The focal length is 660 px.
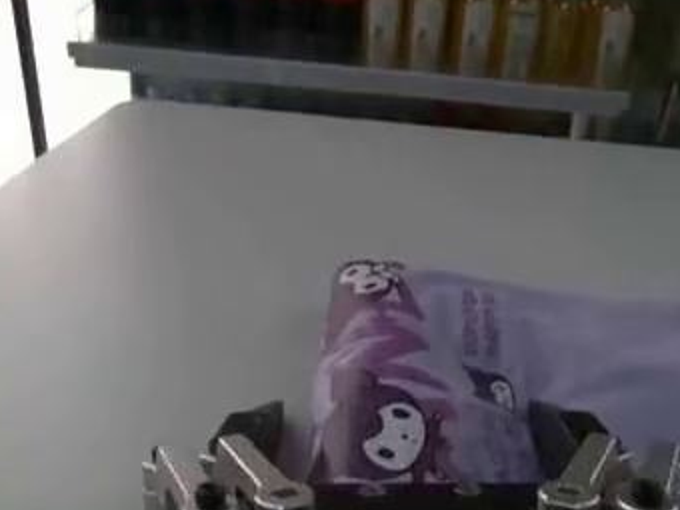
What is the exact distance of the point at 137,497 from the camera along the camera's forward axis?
20.4cm

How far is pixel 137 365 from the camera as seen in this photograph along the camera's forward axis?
0.851ft

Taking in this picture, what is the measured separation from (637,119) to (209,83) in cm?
77.8

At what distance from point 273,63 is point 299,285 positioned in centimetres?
78.1

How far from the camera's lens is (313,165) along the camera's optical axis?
1.490 feet

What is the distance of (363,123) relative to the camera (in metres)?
0.540

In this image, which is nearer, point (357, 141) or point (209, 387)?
point (209, 387)

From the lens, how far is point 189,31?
1.059m

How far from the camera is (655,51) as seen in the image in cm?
97.6

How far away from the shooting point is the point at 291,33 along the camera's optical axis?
3.433ft

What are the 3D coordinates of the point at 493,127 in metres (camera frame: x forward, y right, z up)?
(1.264, 0.296, 0.246)

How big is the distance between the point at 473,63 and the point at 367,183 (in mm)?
685

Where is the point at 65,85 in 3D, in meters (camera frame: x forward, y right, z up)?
(1.749, -0.715, 0.442)

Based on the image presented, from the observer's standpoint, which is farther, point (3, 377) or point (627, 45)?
point (627, 45)

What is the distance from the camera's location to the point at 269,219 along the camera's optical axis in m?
0.378

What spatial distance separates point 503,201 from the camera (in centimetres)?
42.2

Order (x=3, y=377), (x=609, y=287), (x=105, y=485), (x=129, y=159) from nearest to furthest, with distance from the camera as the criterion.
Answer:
1. (x=105, y=485)
2. (x=3, y=377)
3. (x=609, y=287)
4. (x=129, y=159)

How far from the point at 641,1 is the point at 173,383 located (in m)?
1.021

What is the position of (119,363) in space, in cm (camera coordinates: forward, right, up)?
(26.0, -8.6, -4.2)

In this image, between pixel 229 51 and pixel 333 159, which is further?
pixel 229 51

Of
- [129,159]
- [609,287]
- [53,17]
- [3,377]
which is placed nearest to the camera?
[3,377]

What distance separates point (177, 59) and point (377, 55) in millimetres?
313

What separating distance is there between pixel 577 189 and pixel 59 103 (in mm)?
1634
